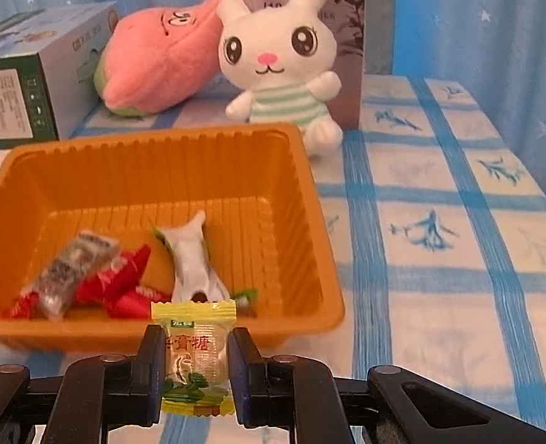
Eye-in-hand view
Depth reading at the spot at pixel (50, 96)? Use a full sentence.
From the lens, the spot at pixel (50, 96) is about 19.0 inches away.
Could you work out the distance between the spot at pixel (482, 376) and the spot at pixel (38, 269)? Use a full sentence.
The distance of the spot at pixel (482, 376) from the spot at pixel (38, 269) is about 14.3 inches.
Is the spot at pixel (482, 376) nearer than 30 inches to the camera or not?
Yes
Let me know the depth of the spot at pixel (38, 269). Use a full sentence.
The camera is separated from the spot at pixel (38, 269) by 14.3 inches.
